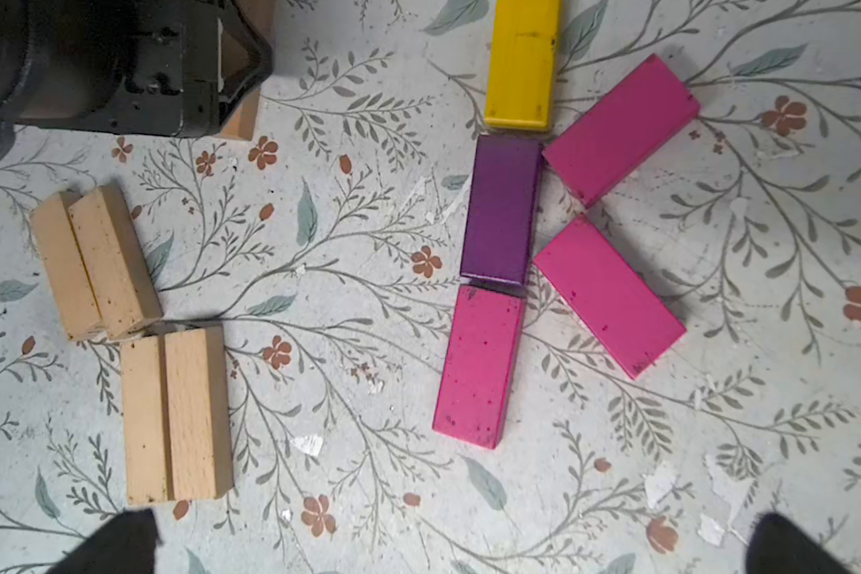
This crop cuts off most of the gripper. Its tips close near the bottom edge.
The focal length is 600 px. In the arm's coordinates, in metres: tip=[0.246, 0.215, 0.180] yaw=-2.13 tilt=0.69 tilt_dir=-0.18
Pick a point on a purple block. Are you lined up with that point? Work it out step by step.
Purple block: at (500, 208)
Where the gripper would land if lowered vertically: (573, 403)
Error right in the picture: about -0.029 m
Error up in the picture: about 0.078 m
Picture right, in the arm's axes = (cos(yaw), sin(yaw)) = (cos(-2.13), sin(-2.13)) = (-0.531, -0.848)
Picture up, in the arm's axes = (-sin(yaw), cos(yaw)) = (0.848, -0.531)
Move = error right * picture right + error up * picture up = -0.029 * (-0.531, -0.848) + 0.078 * (0.848, -0.531) = (0.082, -0.017) m
Target = tip + move = (0.246, 0.215) + (0.082, -0.017) = (0.328, 0.198) m
Distance to move = sqrt(0.082^2 + (-0.017)^2) = 0.084 m
Lined up (within 0.02 m)? 0.084 >= 0.02, so no
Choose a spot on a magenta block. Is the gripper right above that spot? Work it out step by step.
Magenta block: at (480, 363)
Where the gripper would land if lowered vertically: (573, 403)
Error right in the picture: about -0.038 m
Error up in the picture: about 0.016 m
Picture right, in the arm's axes = (cos(yaw), sin(yaw)) = (cos(-2.13), sin(-2.13)) = (-0.531, -0.848)
Picture up, in the arm's axes = (-sin(yaw), cos(yaw)) = (0.848, -0.531)
Move = error right * picture right + error up * picture up = -0.038 * (-0.531, -0.848) + 0.016 * (0.848, -0.531) = (0.034, 0.024) m
Target = tip + move = (0.246, 0.215) + (0.034, 0.024) = (0.280, 0.239) m
Distance to move = sqrt(0.034^2 + 0.024^2) = 0.042 m
Lined up (within 0.02 m)? 0.042 >= 0.02, so no
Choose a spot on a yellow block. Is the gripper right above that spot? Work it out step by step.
Yellow block: at (522, 55)
Where the gripper would land if lowered vertically: (573, 403)
Error right in the picture: about -0.018 m
Error up in the picture: about 0.141 m
Picture right, in the arm's axes = (cos(yaw), sin(yaw)) = (cos(-2.13), sin(-2.13)) = (-0.531, -0.848)
Picture up, in the arm's axes = (-sin(yaw), cos(yaw)) = (0.848, -0.531)
Move = error right * picture right + error up * picture up = -0.018 * (-0.531, -0.848) + 0.141 * (0.848, -0.531) = (0.129, -0.060) m
Target = tip + move = (0.246, 0.215) + (0.129, -0.060) = (0.375, 0.155) m
Distance to move = sqrt(0.129^2 + (-0.060)^2) = 0.142 m
Lined up (within 0.02 m)? 0.142 >= 0.02, so no
